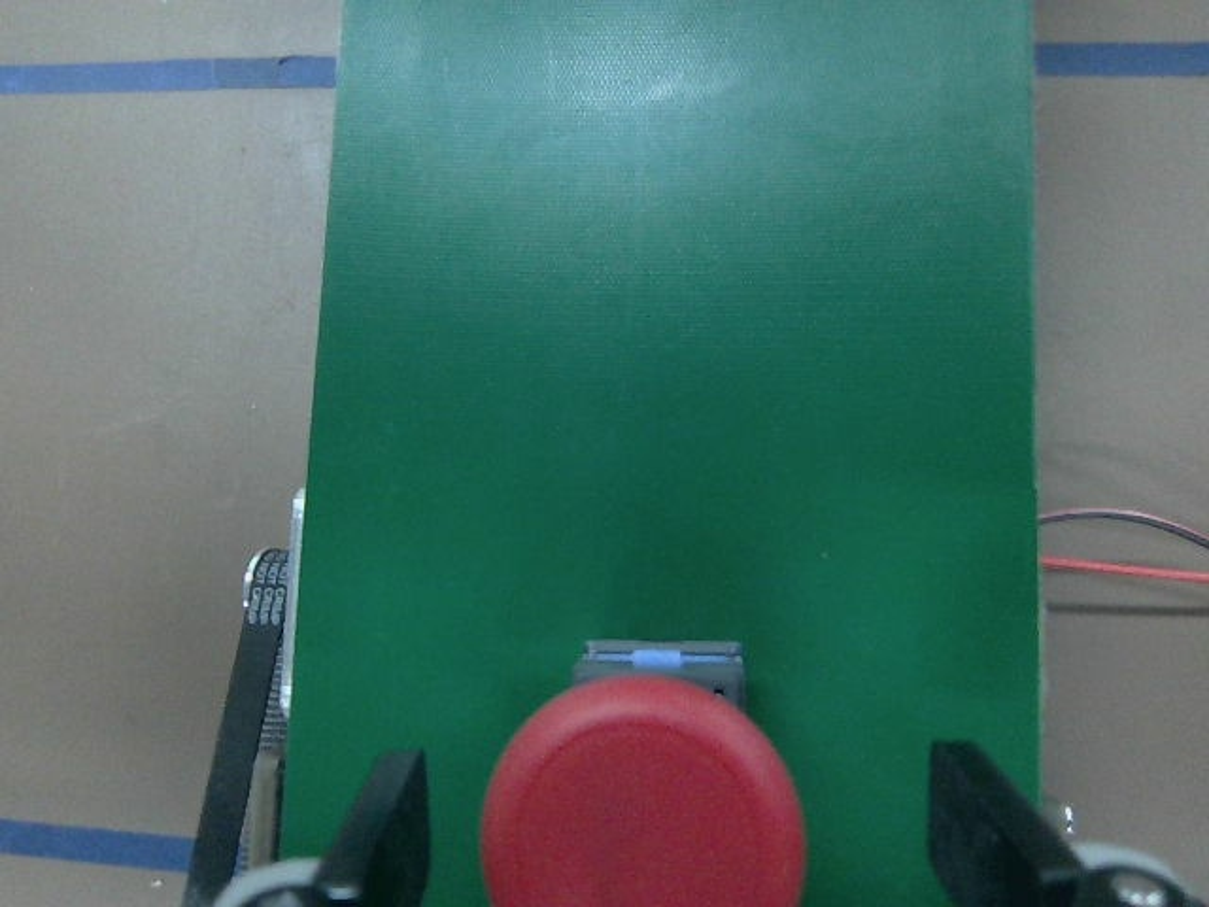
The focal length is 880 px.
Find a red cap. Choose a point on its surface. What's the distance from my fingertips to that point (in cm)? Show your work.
Where the fingertips would meet: pixel (673, 770), depth ≈ 16.0 cm
Red cap: pixel (639, 794), depth ≈ 13.6 cm
Ahead = object depth - fingertip depth = 13.6 - 16.0 = -2.4 cm
Right of the fingertips ≈ -0.7 cm
Down from the fingertips ≈ -0.5 cm
Distance = sqrt(ahead^2 + right^2 + down^2) = sqrt((-2.4)^2 + (-0.7)^2 + (-0.5)^2) = 2.5 cm
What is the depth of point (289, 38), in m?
0.278
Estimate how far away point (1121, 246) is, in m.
0.244
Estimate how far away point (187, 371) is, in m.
0.270
